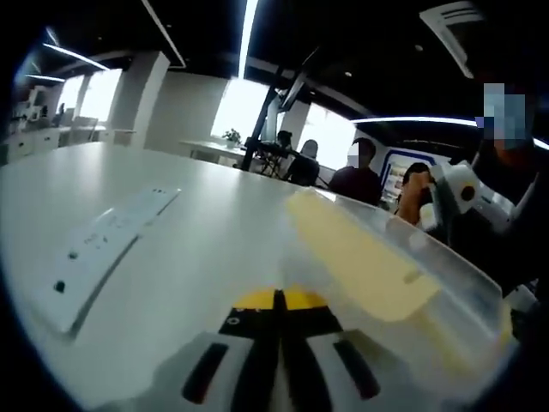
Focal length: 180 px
what's the real distance the point at (223,198) to the point at (238,75) The vector from the point at (223,198) to the point at (238,75) has a length of 5116 mm.
Would the point at (233,101) be more than 2000 mm from the camera in this shot? (yes/no) yes
Depth check: which is nearer the camera, the point at (173,97) or the point at (429,201)? In this photo, of the point at (173,97) and the point at (429,201), the one closer to the camera is the point at (429,201).
Tell me how far it is between the point at (161,273) and the point at (173,97). The segment joining the point at (161,273) and the point at (173,97) has a length of 5449 mm.
Nearer to camera: the point at (249,322), or the point at (238,75)? Measured from the camera, the closer of the point at (249,322) and the point at (238,75) is the point at (249,322).
Estimate how far from the lens the point at (223,198) is. The distance from the camera to the point at (223,198) is 329 mm.
